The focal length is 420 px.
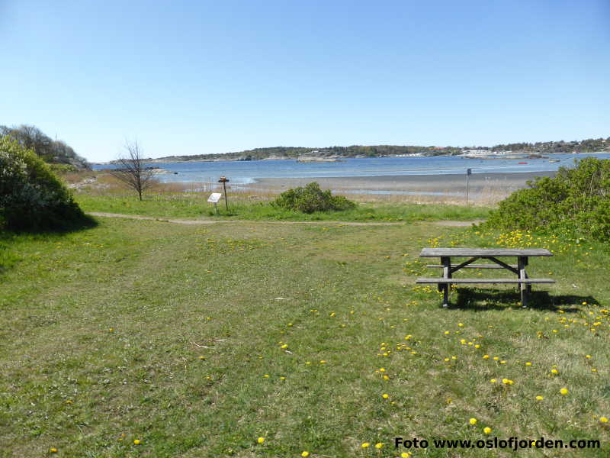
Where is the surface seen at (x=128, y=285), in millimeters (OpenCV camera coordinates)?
(-4068, 1292, 9625)

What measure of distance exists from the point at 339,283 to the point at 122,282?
16.9ft

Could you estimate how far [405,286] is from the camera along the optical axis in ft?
28.7

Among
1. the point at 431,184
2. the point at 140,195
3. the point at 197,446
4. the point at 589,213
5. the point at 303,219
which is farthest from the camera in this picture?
the point at 431,184

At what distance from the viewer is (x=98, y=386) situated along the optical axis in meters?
4.98

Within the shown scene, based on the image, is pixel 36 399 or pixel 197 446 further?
pixel 36 399

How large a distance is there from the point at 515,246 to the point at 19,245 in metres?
13.9

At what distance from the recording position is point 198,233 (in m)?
16.2

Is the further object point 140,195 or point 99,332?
point 140,195

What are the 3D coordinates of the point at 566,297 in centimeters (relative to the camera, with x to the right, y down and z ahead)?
(462, 121, 739)

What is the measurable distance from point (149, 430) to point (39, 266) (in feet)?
27.6

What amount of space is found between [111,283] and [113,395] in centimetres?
551

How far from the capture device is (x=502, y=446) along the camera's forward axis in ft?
11.9

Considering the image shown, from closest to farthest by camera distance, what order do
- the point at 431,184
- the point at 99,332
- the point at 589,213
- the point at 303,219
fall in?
the point at 99,332, the point at 589,213, the point at 303,219, the point at 431,184

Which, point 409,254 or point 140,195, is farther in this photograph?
point 140,195

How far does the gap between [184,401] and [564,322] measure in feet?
17.7

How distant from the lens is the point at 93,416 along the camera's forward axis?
4367 millimetres

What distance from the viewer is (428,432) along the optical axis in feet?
12.7

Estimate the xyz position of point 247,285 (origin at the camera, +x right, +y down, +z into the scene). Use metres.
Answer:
(-1.31, 1.27, 9.50)

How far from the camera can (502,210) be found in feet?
46.1

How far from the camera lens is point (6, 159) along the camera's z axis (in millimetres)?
14453

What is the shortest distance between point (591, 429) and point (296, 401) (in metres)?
2.76

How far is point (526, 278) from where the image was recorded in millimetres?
7207
